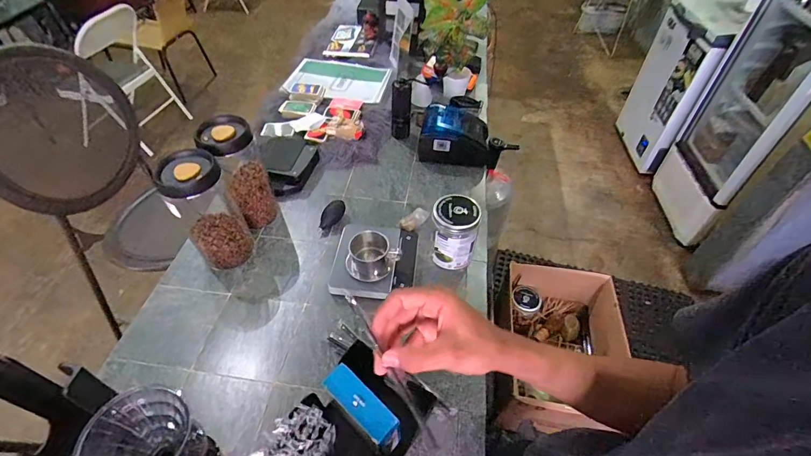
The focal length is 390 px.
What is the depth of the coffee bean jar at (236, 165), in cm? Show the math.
Opposite edges: (210, 118), (275, 218)
Physical size ≈ 24.4 cm
Size in the image = √((275 − 210)² + (218 − 118)²) = 119 px
Depth = focal length × physical size ÷ size in the image = 390 × 24.4 ÷ 119 = 80.0 cm
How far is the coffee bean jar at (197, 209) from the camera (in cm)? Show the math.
Opposite edges: (172, 153), (244, 262)
Physical size ≈ 24.5 cm
Size in the image = √((244 − 172)² + (262 − 153)²) = 131 px
Depth = focal length × physical size ÷ size in the image = 390 × 24.5 ÷ 131 = 72.9 cm
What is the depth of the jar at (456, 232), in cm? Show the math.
Opposite edges: (456, 194), (456, 270)
Physical size ≈ 14.9 cm
Size in the image = 270 − 194 = 76 px
Depth = focal length × physical size ÷ size in the image = 390 × 14.9 ÷ 76 = 76.5 cm
